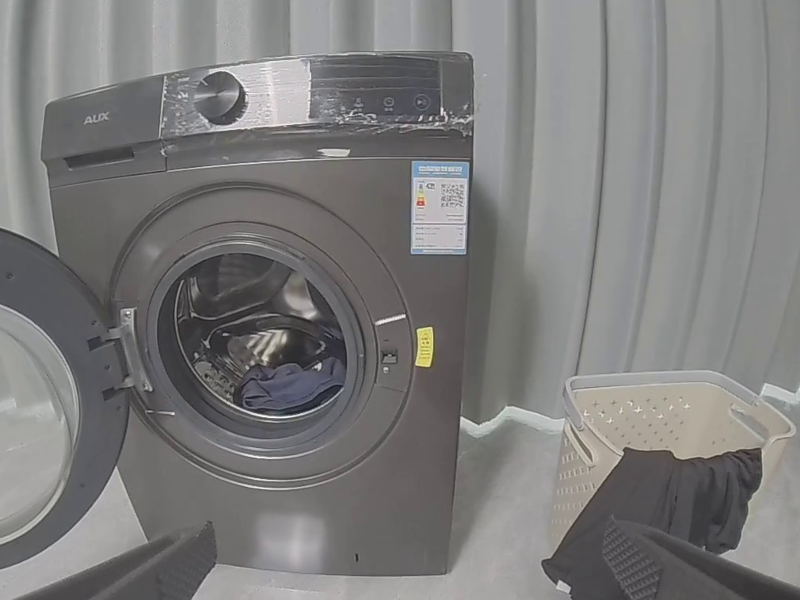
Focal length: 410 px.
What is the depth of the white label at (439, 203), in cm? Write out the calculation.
Real size ≈ 10.9 cm
Edges: (439, 254), (440, 162)
Size in the image = √((440 - 439)² + (254 - 162)²) = 92 px
Distance from the camera = focal length × real size / size in the image = 410 × 10.9 / 92 = 48.6 cm
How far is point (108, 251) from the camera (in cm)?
49.6
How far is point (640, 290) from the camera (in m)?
1.067
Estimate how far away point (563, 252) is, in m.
1.059
